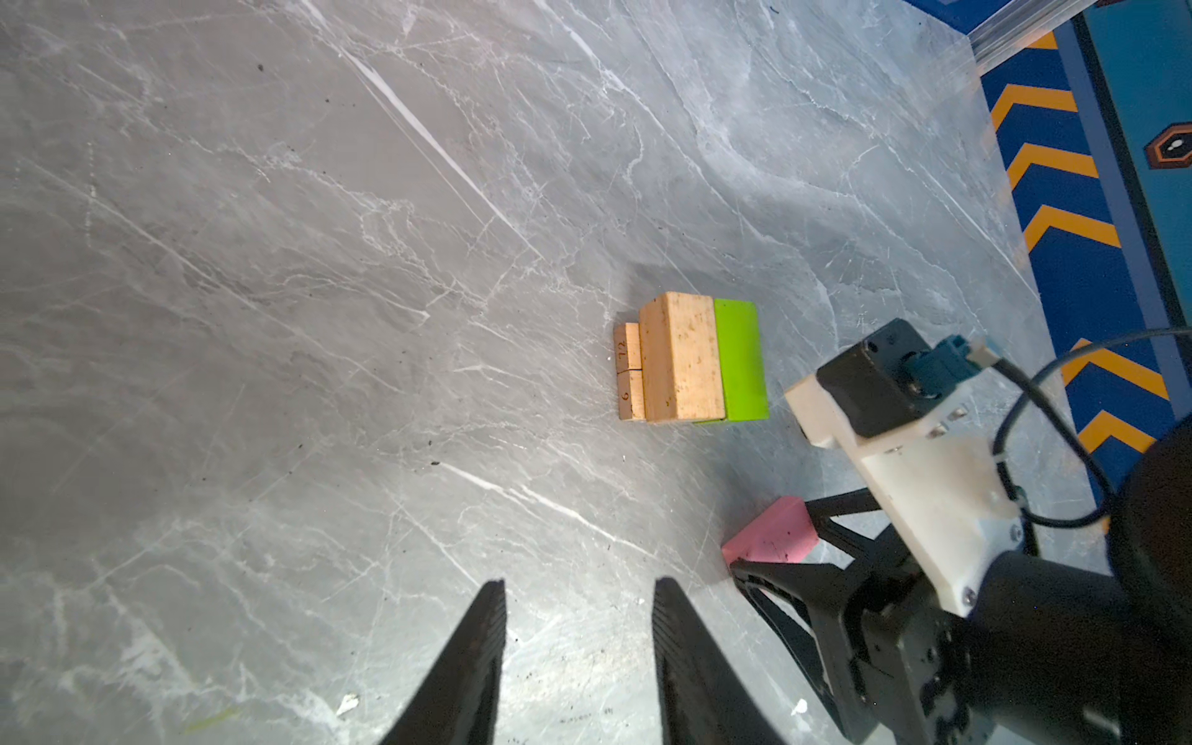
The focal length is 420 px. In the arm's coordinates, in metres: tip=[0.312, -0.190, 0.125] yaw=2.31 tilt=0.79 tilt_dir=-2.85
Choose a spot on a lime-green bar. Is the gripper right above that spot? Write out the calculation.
Lime-green bar: at (739, 332)
Where the gripper would land: (477, 537)
Error right in the image ~ 0.124 m
Error up in the image ~ 0.096 m
Image right, in the arm's axes = (cos(yaw), sin(yaw)) = (cos(2.31), sin(2.31)) = (-0.674, 0.739)
Image up, in the arm's axes = (-sin(yaw), cos(yaw)) = (-0.739, -0.674)
Move = error right * image right + error up * image up = 0.124 * (-0.674, 0.739) + 0.096 * (-0.739, -0.674) = (-0.155, 0.027) m
Target = tip + move = (0.312, -0.190) + (-0.155, 0.027) = (0.157, -0.163) m
Distance to move = sqrt((-0.155)**2 + 0.027**2) = 0.157 m
Lined up (within 0.02 m)? 0.157 >= 0.02, so no
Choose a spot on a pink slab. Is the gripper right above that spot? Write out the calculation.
Pink slab: at (776, 539)
Where the gripper would land: (477, 537)
Error right in the image ~ 0.172 m
Error up in the image ~ -0.009 m
Image right, in the arm's axes = (cos(yaw), sin(yaw)) = (cos(2.31), sin(2.31)) = (-0.674, 0.739)
Image up, in the arm's axes = (-sin(yaw), cos(yaw)) = (-0.739, -0.674)
Move = error right * image right + error up * image up = 0.172 * (-0.674, 0.739) + (-0.009) * (-0.739, -0.674) = (-0.109, 0.133) m
Target = tip + move = (0.312, -0.190) + (-0.109, 0.133) = (0.203, -0.057) m
Distance to move = sqrt((-0.109)**2 + 0.133**2) = 0.172 m
Lined up (within 0.02 m)? 0.172 >= 0.02, so no
